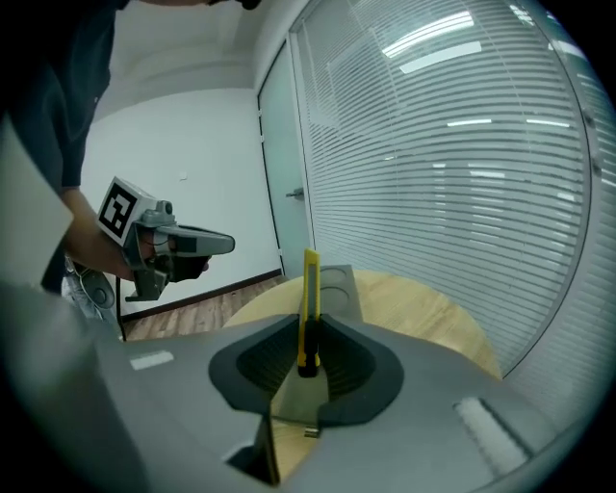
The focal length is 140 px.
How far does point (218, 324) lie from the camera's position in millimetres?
1194

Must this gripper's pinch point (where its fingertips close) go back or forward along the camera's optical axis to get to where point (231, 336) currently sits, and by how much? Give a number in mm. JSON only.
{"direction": "back", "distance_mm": 44}

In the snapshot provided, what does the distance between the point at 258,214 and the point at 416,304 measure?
1665 millimetres

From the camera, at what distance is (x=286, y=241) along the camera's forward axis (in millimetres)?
1520

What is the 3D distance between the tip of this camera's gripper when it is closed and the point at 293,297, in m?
0.313

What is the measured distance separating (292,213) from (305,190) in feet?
1.224

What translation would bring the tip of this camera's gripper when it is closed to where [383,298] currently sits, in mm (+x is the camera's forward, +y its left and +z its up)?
(241, -205, -90)

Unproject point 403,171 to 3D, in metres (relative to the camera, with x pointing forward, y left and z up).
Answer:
(0.371, -0.290, 0.220)

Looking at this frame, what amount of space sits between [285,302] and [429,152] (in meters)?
0.574

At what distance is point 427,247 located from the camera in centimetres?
36.7

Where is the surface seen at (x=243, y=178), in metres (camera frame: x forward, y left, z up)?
(1.456, 0.728, 0.725)

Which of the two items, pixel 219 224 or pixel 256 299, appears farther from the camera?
pixel 219 224

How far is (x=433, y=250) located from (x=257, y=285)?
1.867 metres

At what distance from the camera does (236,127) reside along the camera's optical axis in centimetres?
125.6

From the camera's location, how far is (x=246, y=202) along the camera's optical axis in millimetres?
1545

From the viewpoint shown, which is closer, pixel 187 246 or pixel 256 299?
pixel 187 246

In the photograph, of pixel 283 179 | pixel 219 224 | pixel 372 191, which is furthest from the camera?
pixel 219 224

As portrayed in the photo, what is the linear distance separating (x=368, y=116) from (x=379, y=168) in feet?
0.654

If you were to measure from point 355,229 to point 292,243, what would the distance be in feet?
2.767

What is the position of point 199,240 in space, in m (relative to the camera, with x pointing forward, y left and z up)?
(0.158, 0.137, 0.005)

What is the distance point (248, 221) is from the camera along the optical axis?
5.284ft

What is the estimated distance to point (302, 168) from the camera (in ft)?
2.660

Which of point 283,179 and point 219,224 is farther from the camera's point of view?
point 219,224

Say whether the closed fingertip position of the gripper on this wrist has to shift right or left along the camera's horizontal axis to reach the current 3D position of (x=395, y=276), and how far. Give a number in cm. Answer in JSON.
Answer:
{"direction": "right", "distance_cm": 28.5}

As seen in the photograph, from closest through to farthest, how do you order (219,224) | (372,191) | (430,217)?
1. (430,217)
2. (372,191)
3. (219,224)

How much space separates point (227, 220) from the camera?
1504 mm

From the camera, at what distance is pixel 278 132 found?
3.354 feet
